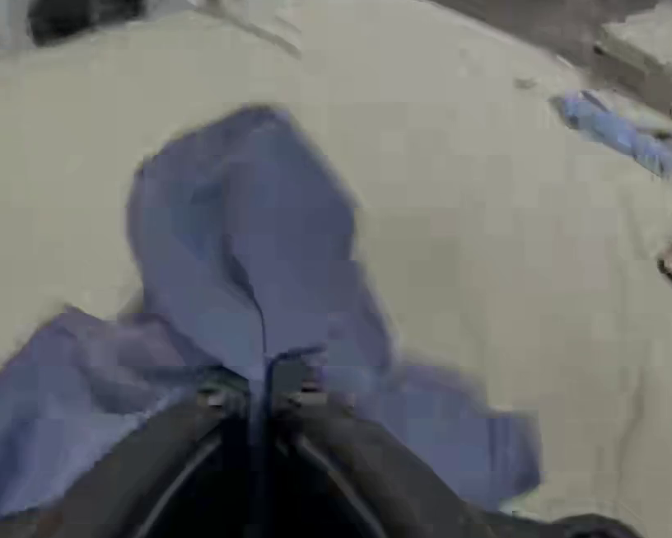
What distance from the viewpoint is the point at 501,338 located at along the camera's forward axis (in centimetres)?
34.6

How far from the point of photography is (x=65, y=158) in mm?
468

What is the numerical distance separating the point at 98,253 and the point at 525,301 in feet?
1.20

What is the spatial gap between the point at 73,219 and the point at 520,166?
469 mm

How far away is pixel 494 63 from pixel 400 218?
1.312 ft

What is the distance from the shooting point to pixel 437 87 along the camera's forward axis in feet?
1.95

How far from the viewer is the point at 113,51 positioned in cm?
65.9

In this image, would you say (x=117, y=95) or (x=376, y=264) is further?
(x=117, y=95)

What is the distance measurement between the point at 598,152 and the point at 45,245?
2.030 ft

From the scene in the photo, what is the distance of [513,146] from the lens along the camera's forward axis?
50.8 cm

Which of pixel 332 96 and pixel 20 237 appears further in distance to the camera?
pixel 332 96

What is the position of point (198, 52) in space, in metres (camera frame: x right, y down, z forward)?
(-0.208, -0.332, 0.646)

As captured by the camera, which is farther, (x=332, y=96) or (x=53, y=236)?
(x=332, y=96)

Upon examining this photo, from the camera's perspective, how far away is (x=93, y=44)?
68.2cm

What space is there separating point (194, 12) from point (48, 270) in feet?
2.10

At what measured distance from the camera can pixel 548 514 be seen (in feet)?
0.87

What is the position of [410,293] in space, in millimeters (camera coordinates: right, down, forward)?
(58, 20, 369)

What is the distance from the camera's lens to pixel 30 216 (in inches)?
15.95

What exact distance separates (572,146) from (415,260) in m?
0.29

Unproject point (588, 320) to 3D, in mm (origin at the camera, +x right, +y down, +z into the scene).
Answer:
(207, 51, 360)

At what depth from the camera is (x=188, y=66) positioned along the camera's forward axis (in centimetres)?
61.5
